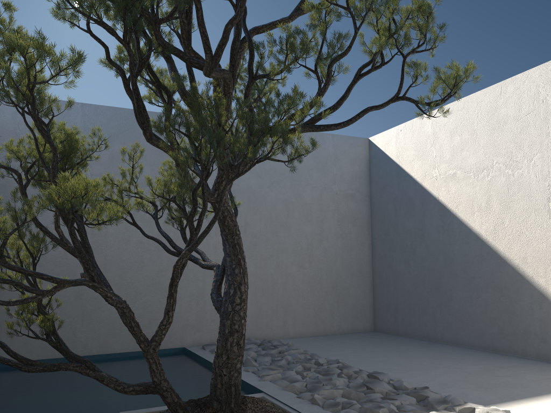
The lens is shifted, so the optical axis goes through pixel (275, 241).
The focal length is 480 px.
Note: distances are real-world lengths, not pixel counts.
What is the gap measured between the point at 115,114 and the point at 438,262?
4095 mm

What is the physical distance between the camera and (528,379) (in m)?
3.70

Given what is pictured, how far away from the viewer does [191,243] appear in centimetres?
231

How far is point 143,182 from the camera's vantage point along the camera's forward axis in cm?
546

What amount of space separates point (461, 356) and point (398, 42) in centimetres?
344

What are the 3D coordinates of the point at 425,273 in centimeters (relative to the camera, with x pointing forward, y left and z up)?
(579, -182, -39)

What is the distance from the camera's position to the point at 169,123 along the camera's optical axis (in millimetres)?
2061

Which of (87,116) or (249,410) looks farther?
(87,116)

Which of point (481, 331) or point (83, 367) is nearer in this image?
point (83, 367)

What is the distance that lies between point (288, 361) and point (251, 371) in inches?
22.2

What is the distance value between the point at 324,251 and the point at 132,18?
4.79 meters

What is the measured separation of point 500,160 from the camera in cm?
484

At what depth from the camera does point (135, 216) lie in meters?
5.40

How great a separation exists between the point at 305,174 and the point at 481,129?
2.24 metres

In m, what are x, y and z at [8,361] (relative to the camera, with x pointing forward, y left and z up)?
(2.27, 1.27, -0.58)

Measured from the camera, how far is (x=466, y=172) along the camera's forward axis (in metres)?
5.23

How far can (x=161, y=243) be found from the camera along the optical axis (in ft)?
10.4

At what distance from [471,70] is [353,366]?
290 cm

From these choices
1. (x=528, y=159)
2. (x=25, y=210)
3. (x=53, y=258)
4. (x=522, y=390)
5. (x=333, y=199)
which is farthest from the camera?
(x=333, y=199)

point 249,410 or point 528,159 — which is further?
point 528,159

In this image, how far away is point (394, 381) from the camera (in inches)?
144

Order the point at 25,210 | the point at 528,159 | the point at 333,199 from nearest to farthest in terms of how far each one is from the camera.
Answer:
the point at 25,210, the point at 528,159, the point at 333,199

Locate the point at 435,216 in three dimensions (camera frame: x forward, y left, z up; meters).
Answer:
(5.64, -1.90, 0.29)
